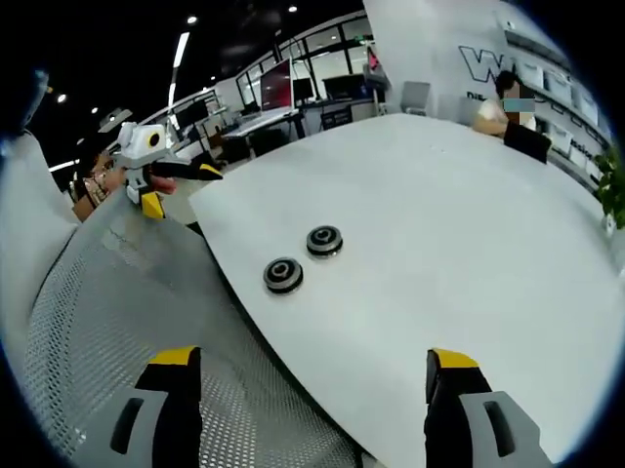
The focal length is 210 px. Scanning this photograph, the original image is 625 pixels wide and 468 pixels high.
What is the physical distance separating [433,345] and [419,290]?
0.06 m

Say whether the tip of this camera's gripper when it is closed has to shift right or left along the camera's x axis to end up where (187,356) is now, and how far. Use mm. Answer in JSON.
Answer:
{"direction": "left", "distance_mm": 64}

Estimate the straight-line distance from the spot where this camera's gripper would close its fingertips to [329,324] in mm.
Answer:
61

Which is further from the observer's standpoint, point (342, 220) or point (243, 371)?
point (342, 220)

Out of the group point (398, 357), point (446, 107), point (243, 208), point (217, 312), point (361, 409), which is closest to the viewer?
point (361, 409)

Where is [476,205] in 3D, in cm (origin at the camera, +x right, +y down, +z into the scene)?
(27.1, -7.4, 26.4)

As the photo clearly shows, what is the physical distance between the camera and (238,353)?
0.18m

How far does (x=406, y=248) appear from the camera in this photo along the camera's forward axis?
23.2cm

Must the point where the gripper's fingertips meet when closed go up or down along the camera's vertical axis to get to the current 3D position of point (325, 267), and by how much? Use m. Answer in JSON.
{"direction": "up", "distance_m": 0.041}

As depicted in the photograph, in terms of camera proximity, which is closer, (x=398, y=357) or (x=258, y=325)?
(x=398, y=357)

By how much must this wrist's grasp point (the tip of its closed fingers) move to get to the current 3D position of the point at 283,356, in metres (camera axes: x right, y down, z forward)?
(-0.032, 0.035, 0.043)

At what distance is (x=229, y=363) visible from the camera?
161mm

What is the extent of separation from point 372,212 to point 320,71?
4223 mm

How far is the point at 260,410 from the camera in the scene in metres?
0.12

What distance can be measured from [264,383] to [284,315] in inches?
2.87

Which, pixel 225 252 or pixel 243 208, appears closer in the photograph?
pixel 225 252

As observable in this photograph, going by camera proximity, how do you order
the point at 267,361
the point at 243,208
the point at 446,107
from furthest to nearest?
the point at 446,107, the point at 243,208, the point at 267,361

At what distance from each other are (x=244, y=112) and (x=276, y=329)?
6.02 metres

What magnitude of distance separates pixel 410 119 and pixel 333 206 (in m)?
0.88

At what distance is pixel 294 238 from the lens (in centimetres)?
28.5

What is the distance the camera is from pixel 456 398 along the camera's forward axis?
4.8cm

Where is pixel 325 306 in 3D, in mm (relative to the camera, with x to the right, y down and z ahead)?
(11, 57, 200)

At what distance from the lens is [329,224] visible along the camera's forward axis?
0.29 metres

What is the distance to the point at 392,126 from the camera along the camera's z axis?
69.2 centimetres

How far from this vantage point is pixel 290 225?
31.0cm

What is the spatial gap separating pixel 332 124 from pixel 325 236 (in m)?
2.24

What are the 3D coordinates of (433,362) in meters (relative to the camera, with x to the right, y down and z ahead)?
(0.059, 0.056, 0.079)
